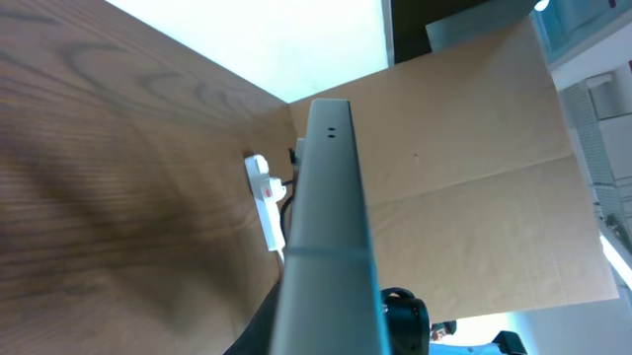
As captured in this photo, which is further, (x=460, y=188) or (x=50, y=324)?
(x=460, y=188)

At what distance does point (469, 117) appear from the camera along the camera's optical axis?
0.936m

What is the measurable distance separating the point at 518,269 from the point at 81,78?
1076mm

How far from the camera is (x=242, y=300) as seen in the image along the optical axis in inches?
21.24

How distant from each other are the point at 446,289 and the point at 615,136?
2719 mm

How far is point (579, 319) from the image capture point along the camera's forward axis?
2.920 m

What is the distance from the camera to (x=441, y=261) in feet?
3.180

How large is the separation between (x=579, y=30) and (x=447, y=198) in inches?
104.84

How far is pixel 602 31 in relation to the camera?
200.9cm

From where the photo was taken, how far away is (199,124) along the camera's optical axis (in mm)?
558

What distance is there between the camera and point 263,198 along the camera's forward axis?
66.6 cm

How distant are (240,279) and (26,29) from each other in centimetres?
42.7

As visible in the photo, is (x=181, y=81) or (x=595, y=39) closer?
(x=181, y=81)

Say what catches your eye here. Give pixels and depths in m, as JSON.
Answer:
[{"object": "cardboard panel", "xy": [474, 148], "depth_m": 0.935}]

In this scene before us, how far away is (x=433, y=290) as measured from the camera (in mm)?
976

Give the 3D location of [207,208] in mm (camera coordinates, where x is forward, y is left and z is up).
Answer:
(516, 178, -50)

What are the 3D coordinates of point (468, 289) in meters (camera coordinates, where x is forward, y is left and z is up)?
(0.951, -0.447, -0.333)

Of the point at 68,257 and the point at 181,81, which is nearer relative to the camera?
the point at 68,257
